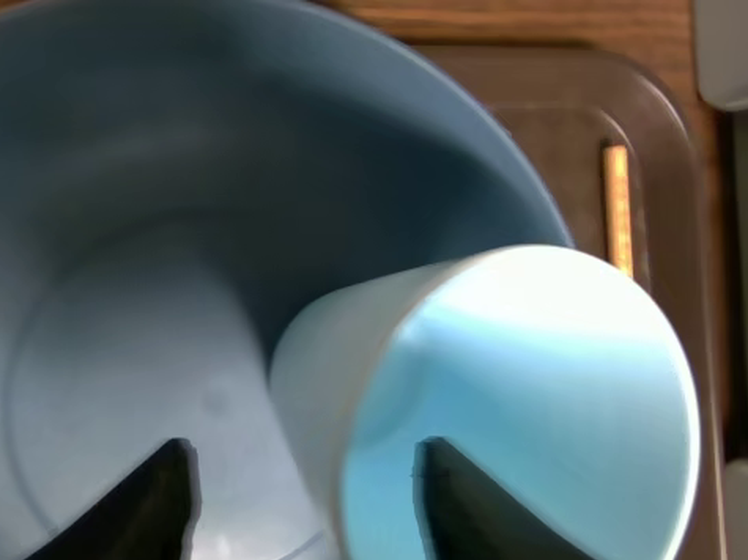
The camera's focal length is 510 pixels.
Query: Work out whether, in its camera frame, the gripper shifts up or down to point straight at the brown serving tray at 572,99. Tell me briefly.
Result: Up in the wrist-cam view.
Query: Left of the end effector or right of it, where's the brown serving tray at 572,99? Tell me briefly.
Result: Right, I think.
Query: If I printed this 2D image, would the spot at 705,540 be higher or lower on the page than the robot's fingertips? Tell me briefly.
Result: In the 2D image, the spot at 705,540 appears lower than the robot's fingertips.
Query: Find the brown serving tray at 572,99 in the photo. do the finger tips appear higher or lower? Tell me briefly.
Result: The finger tips are lower in the photo.
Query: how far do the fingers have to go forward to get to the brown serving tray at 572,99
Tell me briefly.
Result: Around 13.2 centimeters forward.
